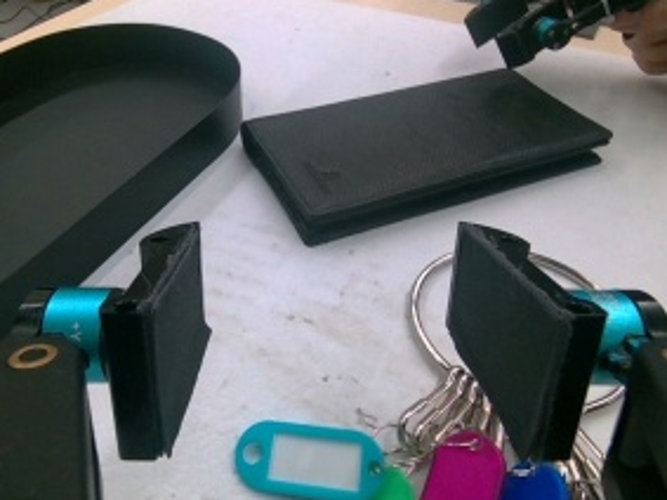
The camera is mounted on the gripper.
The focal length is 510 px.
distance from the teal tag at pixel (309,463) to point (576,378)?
0.10 metres

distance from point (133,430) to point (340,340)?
0.13 metres

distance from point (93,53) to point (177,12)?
0.13 metres

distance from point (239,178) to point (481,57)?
0.23 metres

